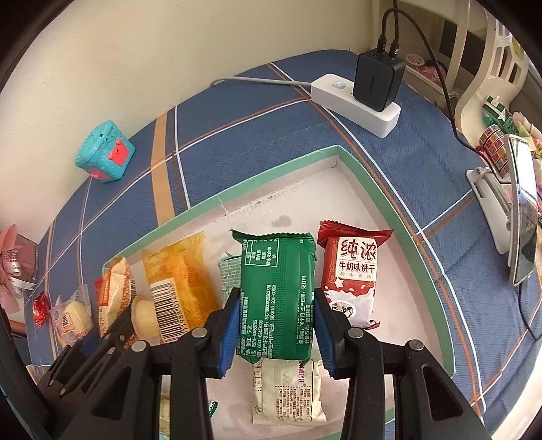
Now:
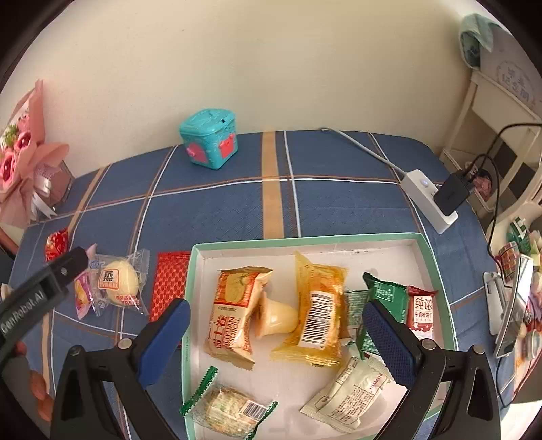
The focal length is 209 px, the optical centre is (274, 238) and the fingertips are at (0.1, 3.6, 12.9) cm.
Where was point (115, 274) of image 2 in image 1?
[67, 317]
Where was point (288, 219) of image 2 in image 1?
[177, 198]
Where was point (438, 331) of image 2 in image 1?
[409, 274]
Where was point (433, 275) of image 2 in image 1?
[376, 196]
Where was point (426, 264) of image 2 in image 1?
[362, 184]
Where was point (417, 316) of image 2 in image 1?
[343, 268]
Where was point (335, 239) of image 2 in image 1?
[216, 199]
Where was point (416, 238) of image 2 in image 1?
[334, 153]
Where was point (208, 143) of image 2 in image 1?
[97, 162]
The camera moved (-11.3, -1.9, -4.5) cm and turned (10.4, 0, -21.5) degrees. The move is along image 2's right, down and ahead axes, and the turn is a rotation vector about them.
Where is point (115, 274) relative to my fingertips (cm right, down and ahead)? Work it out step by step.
Match in image 1: (67, 317)
Lens distortion: too large to triangulate
Depth by eye ≈ 19.1 cm
Right of the camera ≈ -18.8 cm
Down from the camera ≈ 4.2 cm
From the fingertips = (right, down, depth) − fingertips = (-18.8, 4.2, 19.1) − (0.1, 3.6, 12.9) = (-18.9, 0.6, 6.2) cm
Between the fingers? no
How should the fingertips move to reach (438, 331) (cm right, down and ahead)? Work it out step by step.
Match in image 1: (409, 274)
Lens distortion: too large to triangulate
Depth by eye ≈ 17.7 cm
Right of the camera ≈ 20.2 cm
Down from the camera ≈ 11.3 cm
From the fingertips = (right, down, depth) − fingertips = (20.2, 11.3, 17.7) − (0.1, 3.6, 12.9) = (20.1, 7.7, 4.8) cm
Between the fingers? no
